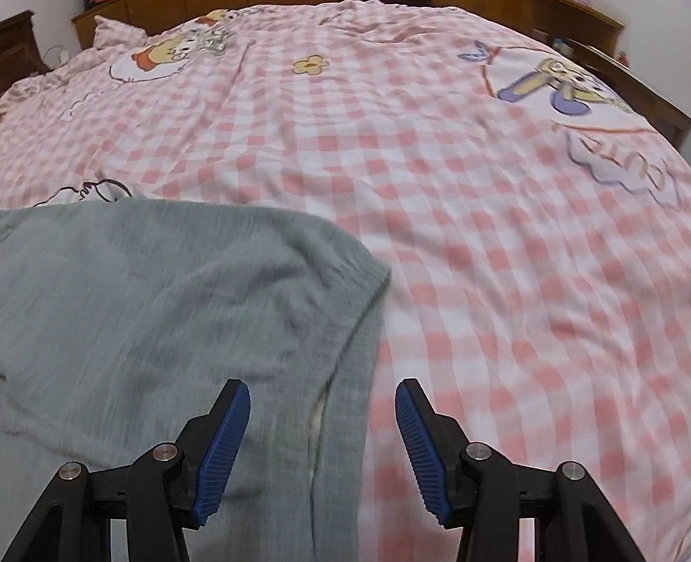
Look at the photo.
In this picture, how far from the camera is point (305, 358)? Reply in plain English.
=> It's about 17 cm away.
Do you think point (433, 144) or the ribbed waistband at (352, 370) is closer to the camera? Reply in plain English.
=> Looks like the ribbed waistband at (352, 370).
Quick check: how far is point (340, 240) from point (305, 358)? Reply in plain English.
=> They're about 8 cm apart.
I want to know how far point (340, 240) is from the camera. Reply in plain English.
=> 21 cm or so.
What distance is point (292, 246) from the camera at? Reply in plain English.
=> That's 22 cm.
Estimate depth: point (284, 404). Reply in plain English.
=> Roughly 16 cm from the viewpoint.
Of point (503, 462) and point (344, 160), is the latter farther from the camera? Answer yes or no.
=> yes
